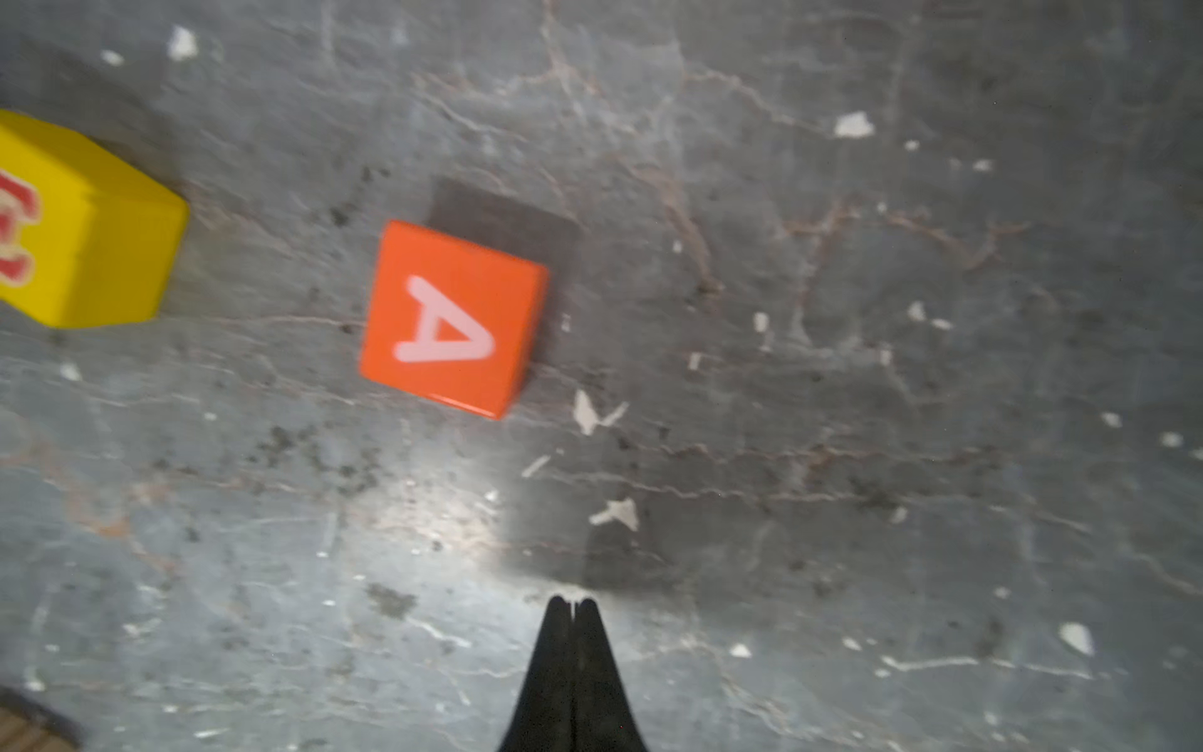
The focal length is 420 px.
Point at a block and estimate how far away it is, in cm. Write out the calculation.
Pixel: (457, 296)
Opposite edges: (371, 296), (530, 345)
Size in the image = √((530 − 371)² + (345 − 296)²) = 166 px
Physical size ≈ 3.1 cm
Depth = focal length × physical size ÷ size in the image = 420 × 3.1 ÷ 166 = 7.8 cm
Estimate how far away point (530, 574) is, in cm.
10.4
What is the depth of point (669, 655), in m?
0.106
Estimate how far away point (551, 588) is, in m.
0.105
